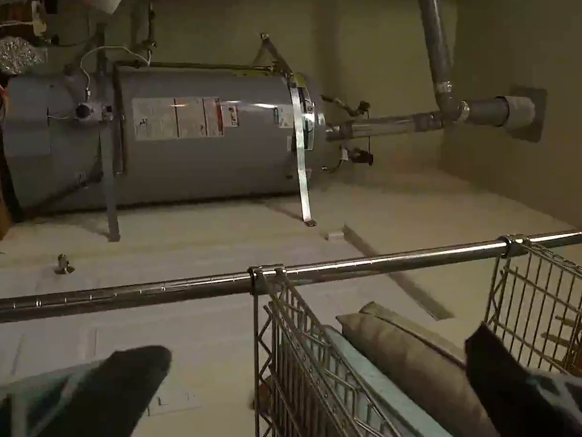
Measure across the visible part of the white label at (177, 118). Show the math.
Physical span ~ 38.9 cm
Endpoints: (132, 119), (224, 117)
Span in the image = sqrt((224 - 132)**2 + (119 - 117)**2) = 92 px
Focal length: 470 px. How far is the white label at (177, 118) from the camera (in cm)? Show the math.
Depth = focal length * physical span / span in the image = 470 * 38.9 / 92 = 198.7 cm
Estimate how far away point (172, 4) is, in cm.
227.5
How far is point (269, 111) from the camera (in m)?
2.17
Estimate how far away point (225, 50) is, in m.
2.46
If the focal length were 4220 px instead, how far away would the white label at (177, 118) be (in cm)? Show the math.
Depth = focal length * physical span / span in the image = 4220 * 38.9 / 92 = 1784.3 cm
